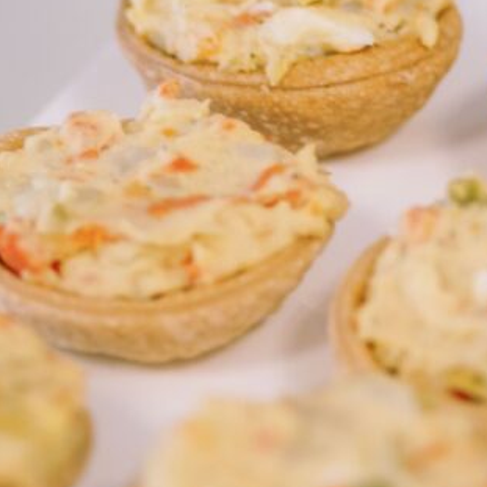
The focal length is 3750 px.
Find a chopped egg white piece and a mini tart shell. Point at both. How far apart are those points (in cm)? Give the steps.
Chopped egg white piece: pixel (317, 30), depth ≈ 51.8 cm
Mini tart shell: pixel (105, 315), depth ≈ 46.9 cm
Difference in the image plane ≈ 4.5 cm
Depth difference = 51.8 − 46.9 = 4.9 cm
Distance = √(difference in the image plane² + depth difference²) = √(4.5² + 4.9²) = 6.7 cm
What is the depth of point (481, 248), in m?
0.471
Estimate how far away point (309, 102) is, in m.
0.512
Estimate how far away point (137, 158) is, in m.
0.490
